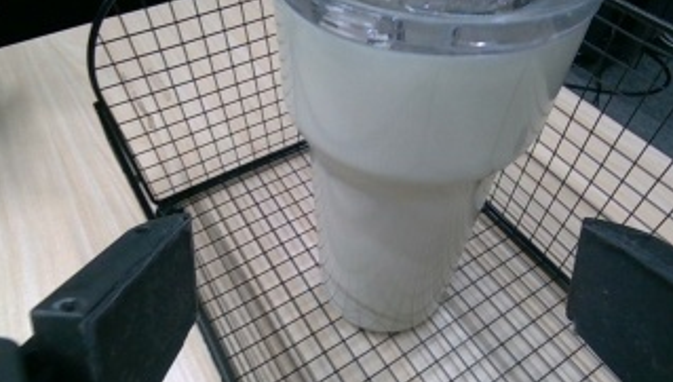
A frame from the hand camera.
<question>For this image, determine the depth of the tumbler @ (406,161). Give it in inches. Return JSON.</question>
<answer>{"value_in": 5.6}</answer>
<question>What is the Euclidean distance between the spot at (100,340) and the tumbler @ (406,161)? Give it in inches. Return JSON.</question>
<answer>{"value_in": 4.0}</answer>
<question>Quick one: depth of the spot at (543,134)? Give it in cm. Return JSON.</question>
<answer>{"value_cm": 37.7}</answer>
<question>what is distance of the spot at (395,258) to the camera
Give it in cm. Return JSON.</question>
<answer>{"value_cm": 19.7}</answer>
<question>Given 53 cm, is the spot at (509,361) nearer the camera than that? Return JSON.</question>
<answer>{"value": true}</answer>
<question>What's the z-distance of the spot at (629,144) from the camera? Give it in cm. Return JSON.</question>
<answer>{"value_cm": 37.0}</answer>
